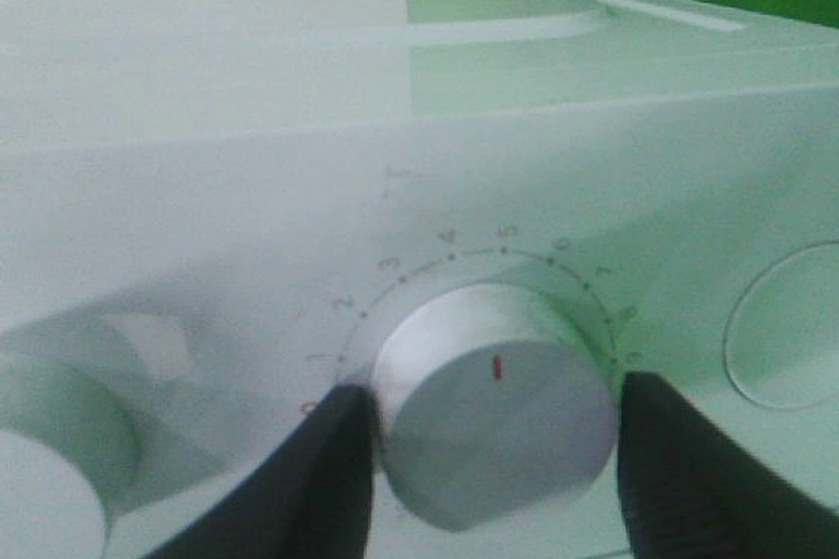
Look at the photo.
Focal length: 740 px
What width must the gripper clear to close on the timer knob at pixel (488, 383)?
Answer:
Approximately 3.3cm.
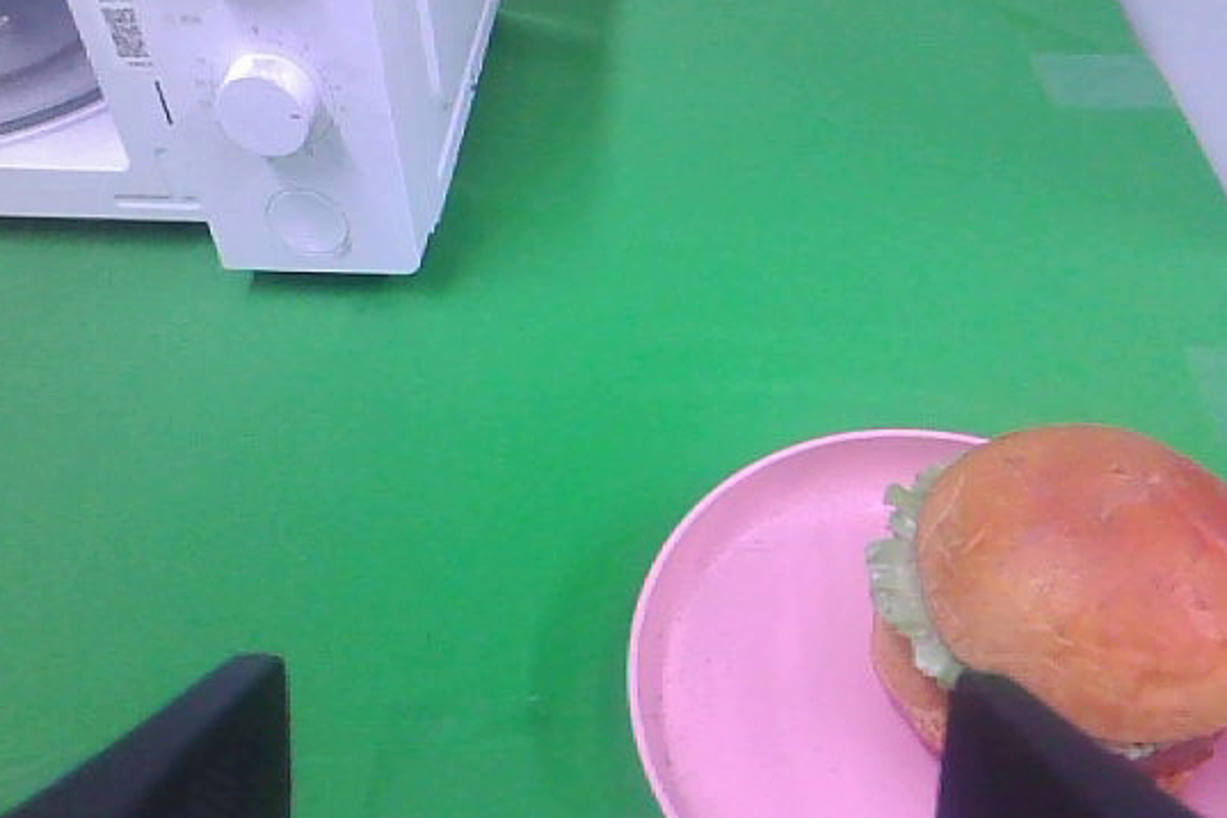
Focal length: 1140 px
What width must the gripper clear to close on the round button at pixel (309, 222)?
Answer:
Approximately 3.5cm.
